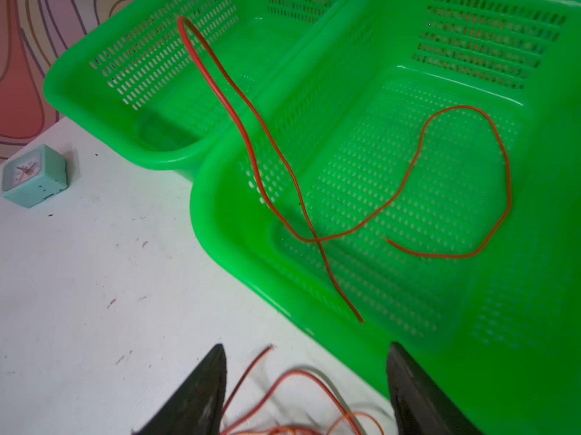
Query: Would moving the gripper 30 cm in its pointing direction leave it still before the small teal clock at (34, 178)? Answer in JSON.
Result: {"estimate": false}
Query: What is the depth gap between the gripper fingertips and the perforated green plastic basket at (532, 325), along the approach direction only in cm? Answer in JSON.
Result: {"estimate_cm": 4.2}
Query: Which way should the end effector shift to line up with the small teal clock at (34, 178), left or right? Answer in JSON.
Result: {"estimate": "left"}
